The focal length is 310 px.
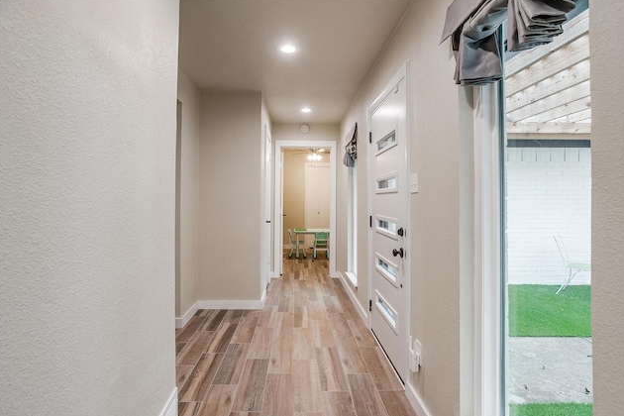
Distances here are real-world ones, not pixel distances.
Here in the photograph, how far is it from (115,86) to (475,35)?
4.51 ft

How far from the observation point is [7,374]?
654mm

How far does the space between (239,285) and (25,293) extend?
9.71ft

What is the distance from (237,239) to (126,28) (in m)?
2.64

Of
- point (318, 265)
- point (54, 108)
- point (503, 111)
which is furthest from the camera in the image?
point (318, 265)

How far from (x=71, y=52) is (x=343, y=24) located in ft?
6.12

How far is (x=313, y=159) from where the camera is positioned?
7.75 metres

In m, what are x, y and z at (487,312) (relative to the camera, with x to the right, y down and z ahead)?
(0.77, 0.46, 1.34)

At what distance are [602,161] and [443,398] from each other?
129 centimetres

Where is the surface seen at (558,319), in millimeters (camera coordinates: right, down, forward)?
(864, 392, 1081)

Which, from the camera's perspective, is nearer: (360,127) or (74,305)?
(74,305)

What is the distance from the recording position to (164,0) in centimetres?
148

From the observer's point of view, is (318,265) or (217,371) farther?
(318,265)

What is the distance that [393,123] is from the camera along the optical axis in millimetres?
2277

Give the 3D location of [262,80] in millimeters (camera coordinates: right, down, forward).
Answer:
(-521, -1350, 3232)

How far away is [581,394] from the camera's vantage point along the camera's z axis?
1.00 metres

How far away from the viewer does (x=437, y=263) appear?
62.9 inches

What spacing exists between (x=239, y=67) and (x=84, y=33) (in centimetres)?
219

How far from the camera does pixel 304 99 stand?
3.82 meters

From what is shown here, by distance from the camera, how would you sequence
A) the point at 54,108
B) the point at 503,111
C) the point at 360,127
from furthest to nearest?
1. the point at 360,127
2. the point at 503,111
3. the point at 54,108

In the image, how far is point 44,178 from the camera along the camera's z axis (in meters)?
0.75

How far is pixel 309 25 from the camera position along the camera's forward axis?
2.21m
